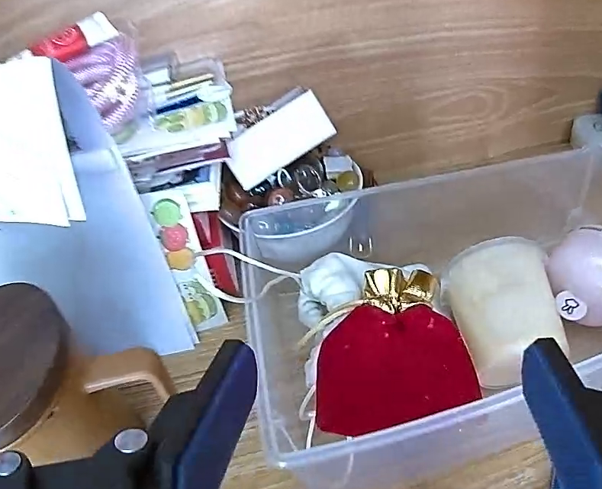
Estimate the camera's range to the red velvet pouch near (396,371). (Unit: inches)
8.2
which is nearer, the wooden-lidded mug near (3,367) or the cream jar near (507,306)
wooden-lidded mug
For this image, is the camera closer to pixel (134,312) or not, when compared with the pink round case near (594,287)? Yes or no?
no
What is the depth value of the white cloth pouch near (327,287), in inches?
9.8
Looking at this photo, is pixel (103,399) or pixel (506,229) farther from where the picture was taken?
pixel (506,229)
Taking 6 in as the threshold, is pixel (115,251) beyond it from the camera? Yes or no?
yes
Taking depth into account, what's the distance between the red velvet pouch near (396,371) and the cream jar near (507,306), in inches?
2.6
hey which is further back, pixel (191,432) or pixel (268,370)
pixel (268,370)
